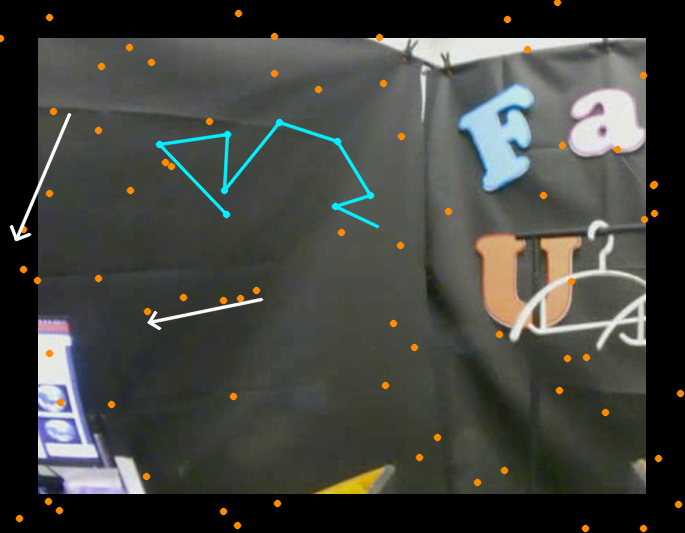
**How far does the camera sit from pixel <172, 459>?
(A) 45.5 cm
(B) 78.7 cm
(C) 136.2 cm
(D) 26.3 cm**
B

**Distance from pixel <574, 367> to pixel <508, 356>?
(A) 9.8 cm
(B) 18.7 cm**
B

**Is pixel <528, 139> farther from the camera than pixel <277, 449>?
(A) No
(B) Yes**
B

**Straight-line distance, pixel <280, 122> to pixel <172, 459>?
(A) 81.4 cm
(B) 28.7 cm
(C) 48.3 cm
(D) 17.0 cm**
A

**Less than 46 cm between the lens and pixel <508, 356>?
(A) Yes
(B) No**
B

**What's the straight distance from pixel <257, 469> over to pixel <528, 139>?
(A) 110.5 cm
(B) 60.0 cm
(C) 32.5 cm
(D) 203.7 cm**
A

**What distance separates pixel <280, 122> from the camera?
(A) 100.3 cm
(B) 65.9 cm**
A

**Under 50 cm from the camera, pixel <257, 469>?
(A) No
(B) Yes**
A

